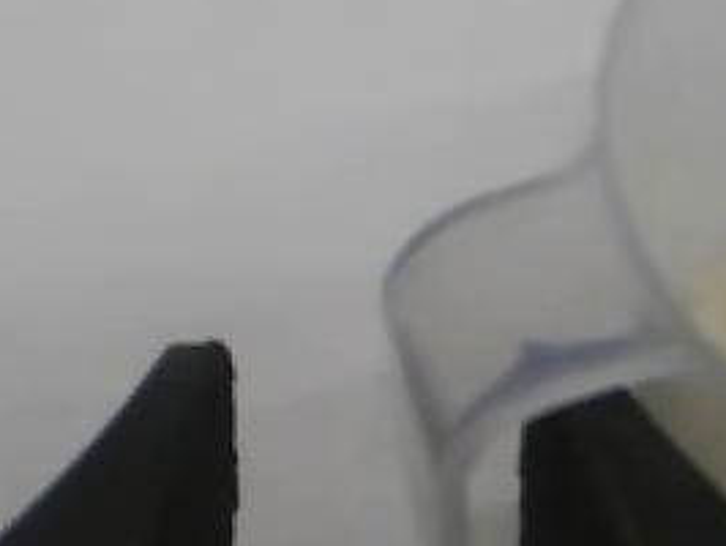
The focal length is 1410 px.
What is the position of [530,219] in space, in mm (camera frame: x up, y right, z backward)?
(7, 23, -192)

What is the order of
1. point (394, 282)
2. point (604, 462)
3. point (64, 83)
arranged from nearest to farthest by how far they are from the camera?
1. point (604, 462)
2. point (394, 282)
3. point (64, 83)

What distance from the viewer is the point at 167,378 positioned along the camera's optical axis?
0.11 meters

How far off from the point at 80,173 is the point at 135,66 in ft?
0.07

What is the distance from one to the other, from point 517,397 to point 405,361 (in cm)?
1.7

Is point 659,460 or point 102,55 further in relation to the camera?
point 102,55

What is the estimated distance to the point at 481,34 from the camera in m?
0.22

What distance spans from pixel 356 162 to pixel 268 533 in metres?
0.06

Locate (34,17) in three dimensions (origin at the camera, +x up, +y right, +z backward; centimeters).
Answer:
(4.3, -5.5, -23.3)

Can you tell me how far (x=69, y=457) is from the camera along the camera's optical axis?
178 mm

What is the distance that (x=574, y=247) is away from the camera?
186mm

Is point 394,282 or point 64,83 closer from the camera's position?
point 394,282

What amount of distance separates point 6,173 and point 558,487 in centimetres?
12.7

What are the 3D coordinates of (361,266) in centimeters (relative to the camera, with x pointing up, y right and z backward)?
(0.1, 0.0, -19.2)

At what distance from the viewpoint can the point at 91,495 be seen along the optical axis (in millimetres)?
95

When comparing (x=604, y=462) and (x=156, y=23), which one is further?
(x=156, y=23)

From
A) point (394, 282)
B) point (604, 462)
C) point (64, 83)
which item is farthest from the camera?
point (64, 83)

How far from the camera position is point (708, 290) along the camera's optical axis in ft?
0.56

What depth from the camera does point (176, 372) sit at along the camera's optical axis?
0.374 ft

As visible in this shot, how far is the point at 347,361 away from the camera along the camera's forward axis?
0.597 feet

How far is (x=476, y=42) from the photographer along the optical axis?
0.22m

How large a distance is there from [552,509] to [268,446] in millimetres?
71

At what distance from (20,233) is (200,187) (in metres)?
0.03
